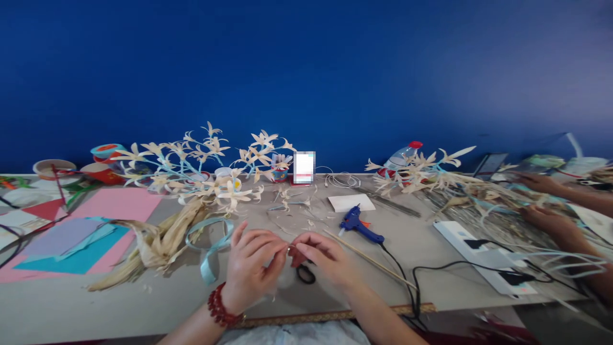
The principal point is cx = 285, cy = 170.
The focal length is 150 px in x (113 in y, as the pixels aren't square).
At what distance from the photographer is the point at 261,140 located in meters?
0.353

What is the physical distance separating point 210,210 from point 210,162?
200mm

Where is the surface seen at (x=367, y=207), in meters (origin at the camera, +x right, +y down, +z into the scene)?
(0.267, 0.161, 0.489)

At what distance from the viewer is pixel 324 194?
53.0 cm

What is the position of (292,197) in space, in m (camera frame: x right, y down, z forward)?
(0.024, 0.123, 0.510)

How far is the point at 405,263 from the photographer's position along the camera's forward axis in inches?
14.13

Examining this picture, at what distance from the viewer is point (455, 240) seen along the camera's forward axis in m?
0.399

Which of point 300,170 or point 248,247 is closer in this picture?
point 248,247

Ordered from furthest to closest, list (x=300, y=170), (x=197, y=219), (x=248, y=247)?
(x=300, y=170)
(x=197, y=219)
(x=248, y=247)

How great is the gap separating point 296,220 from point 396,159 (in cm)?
45.7

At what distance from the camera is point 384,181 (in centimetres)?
52.2

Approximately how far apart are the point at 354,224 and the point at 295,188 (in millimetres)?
233

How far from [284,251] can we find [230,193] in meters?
0.147

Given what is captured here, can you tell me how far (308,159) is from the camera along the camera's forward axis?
526 mm

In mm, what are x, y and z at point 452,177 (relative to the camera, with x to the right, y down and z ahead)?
(407, 21, 366)

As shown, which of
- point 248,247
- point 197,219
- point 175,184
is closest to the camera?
point 248,247

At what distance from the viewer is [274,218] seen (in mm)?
443

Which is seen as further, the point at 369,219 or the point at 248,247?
the point at 369,219

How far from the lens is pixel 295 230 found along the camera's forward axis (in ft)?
1.358

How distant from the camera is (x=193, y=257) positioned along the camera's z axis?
0.351 meters

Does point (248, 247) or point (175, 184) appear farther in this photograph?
point (175, 184)

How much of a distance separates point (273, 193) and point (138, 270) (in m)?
0.383

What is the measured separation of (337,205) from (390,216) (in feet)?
0.547
